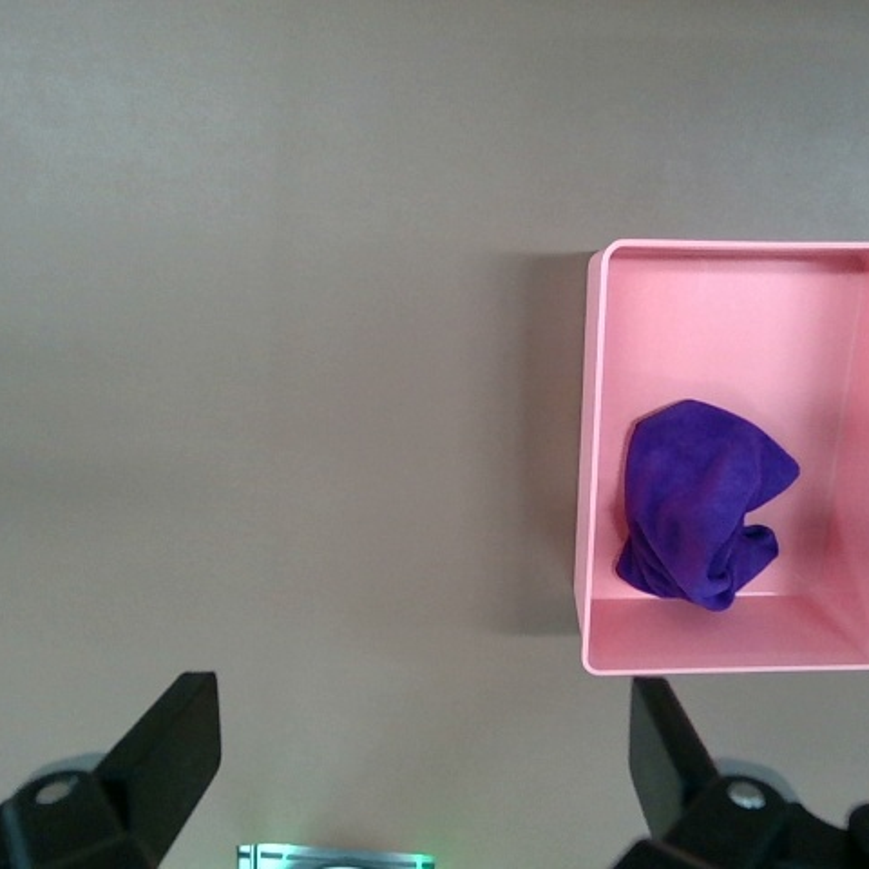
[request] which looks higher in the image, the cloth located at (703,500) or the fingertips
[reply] the cloth located at (703,500)
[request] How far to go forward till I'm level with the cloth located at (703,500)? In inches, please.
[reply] 14.8 in
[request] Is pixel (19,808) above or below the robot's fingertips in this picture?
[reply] below
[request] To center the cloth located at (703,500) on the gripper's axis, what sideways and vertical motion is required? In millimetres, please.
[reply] 188 mm to the right / 33 mm down
